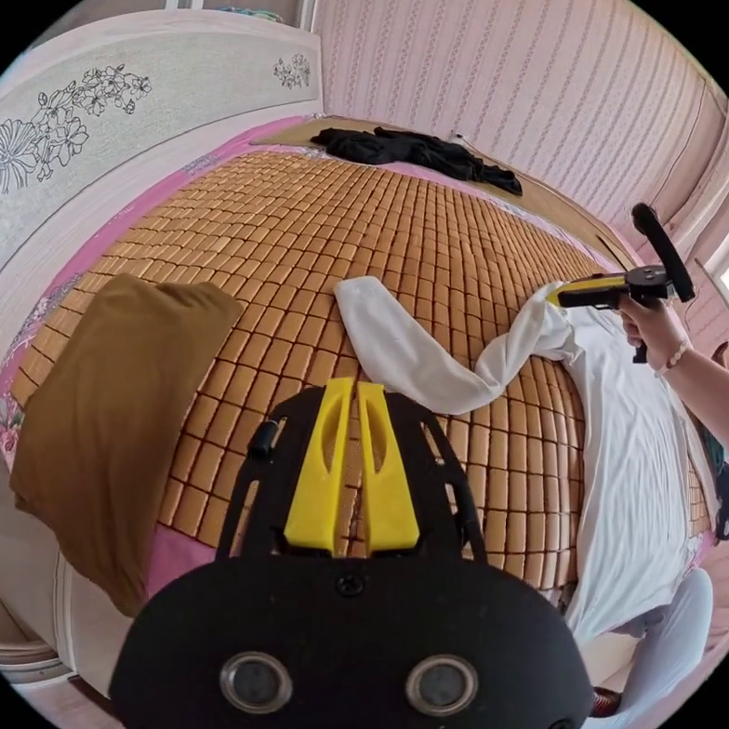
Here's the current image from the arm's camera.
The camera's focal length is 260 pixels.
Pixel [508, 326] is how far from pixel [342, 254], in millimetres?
roughly 255 mm
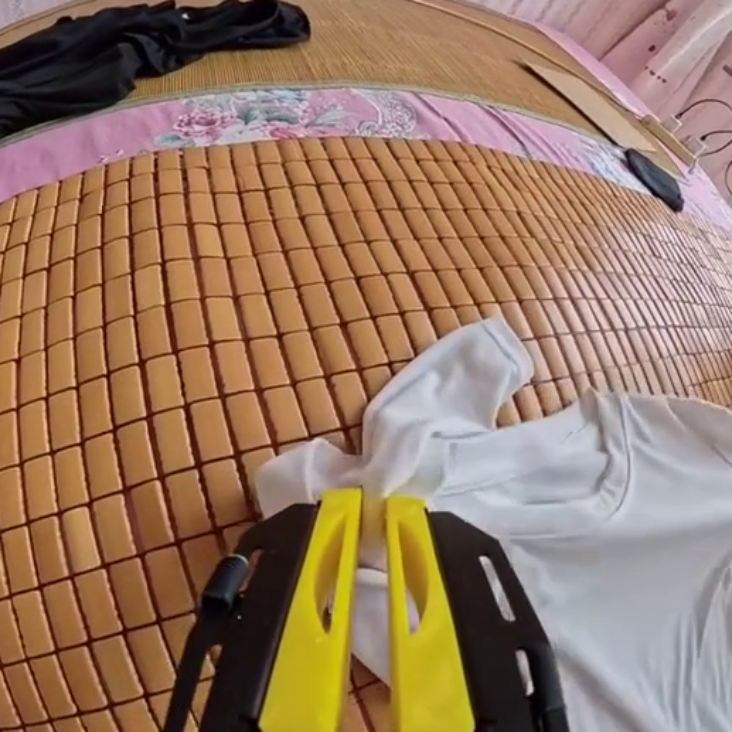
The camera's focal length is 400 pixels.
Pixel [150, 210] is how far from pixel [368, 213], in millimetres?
roughly 172 mm
